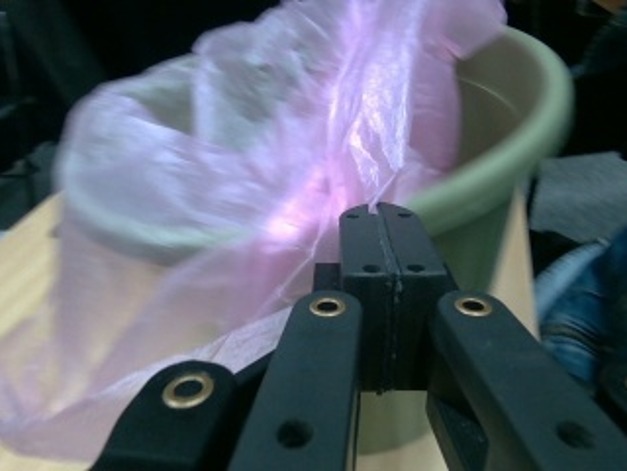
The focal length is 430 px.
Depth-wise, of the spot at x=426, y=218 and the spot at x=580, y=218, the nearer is the spot at x=426, y=218.
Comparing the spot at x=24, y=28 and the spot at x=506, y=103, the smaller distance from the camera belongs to the spot at x=506, y=103.
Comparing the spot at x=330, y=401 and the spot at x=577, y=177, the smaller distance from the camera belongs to the spot at x=330, y=401.
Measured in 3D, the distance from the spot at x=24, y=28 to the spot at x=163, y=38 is 418 millimeters.
